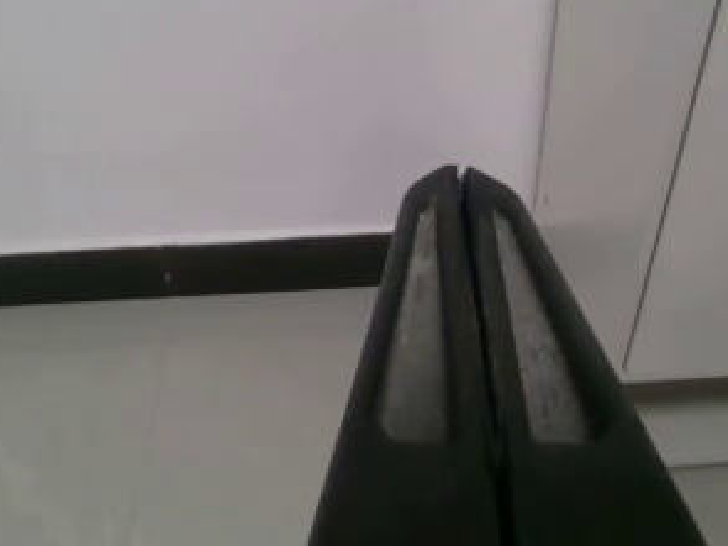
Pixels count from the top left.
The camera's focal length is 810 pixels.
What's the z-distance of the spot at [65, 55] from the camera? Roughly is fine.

586 mm

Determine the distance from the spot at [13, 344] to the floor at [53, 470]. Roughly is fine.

130 mm

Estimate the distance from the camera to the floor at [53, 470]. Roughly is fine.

637 mm

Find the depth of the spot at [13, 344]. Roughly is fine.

707 mm

